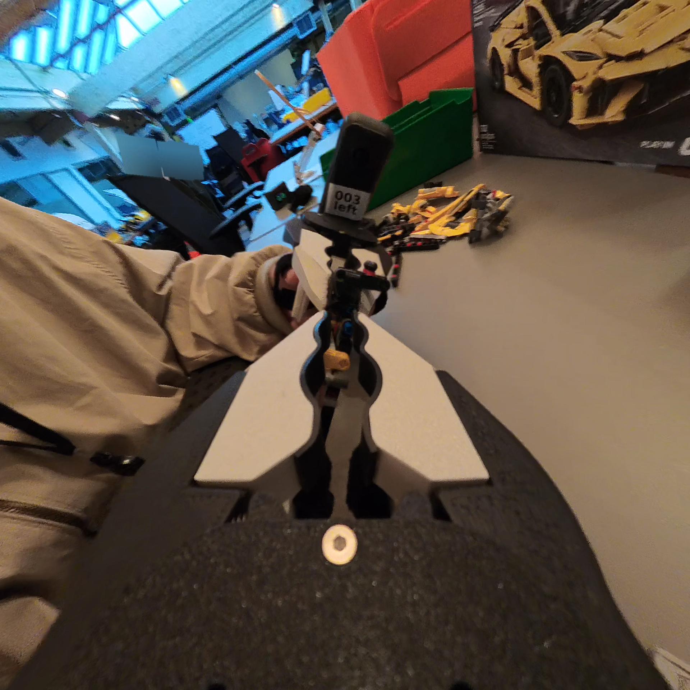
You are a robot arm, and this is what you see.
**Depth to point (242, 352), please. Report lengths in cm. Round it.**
37 centimetres

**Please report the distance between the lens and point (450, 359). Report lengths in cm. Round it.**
26 centimetres

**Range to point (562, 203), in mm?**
339 millimetres

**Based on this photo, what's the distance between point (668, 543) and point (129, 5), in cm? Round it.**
749 centimetres

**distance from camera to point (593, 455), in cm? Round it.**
17 centimetres

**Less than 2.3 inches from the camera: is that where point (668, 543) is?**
no

